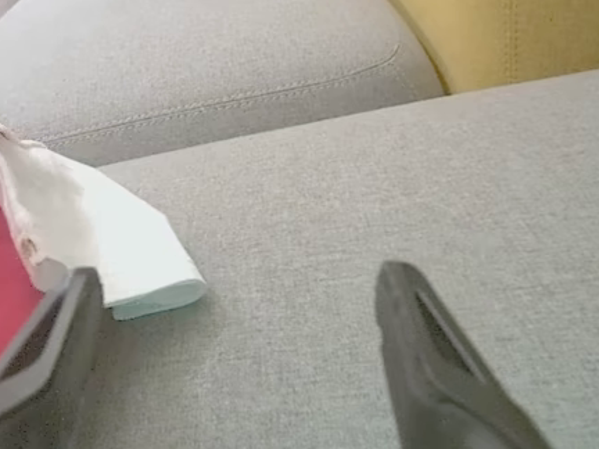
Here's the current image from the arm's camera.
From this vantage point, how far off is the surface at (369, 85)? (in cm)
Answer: 59cm
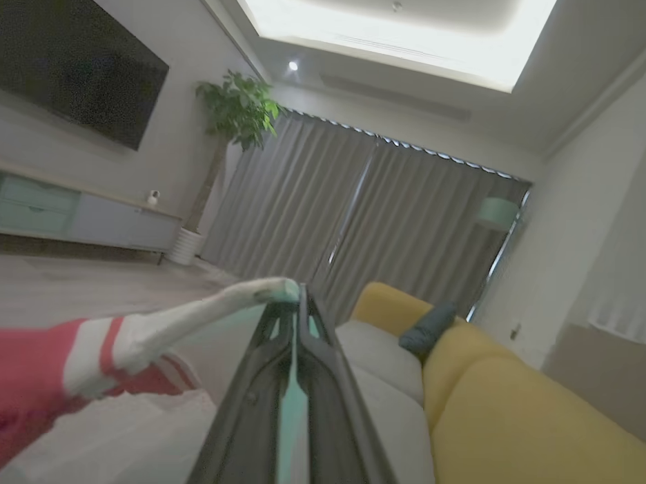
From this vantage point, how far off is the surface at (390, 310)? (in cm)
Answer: 264cm
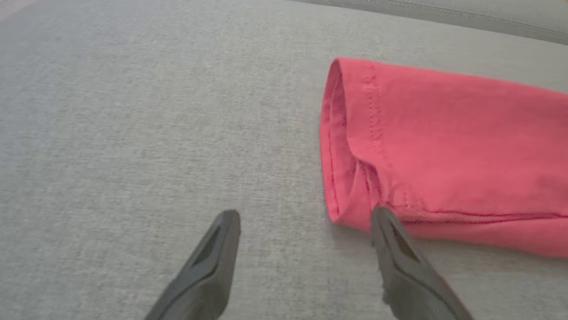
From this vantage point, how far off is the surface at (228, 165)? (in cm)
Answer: 16cm
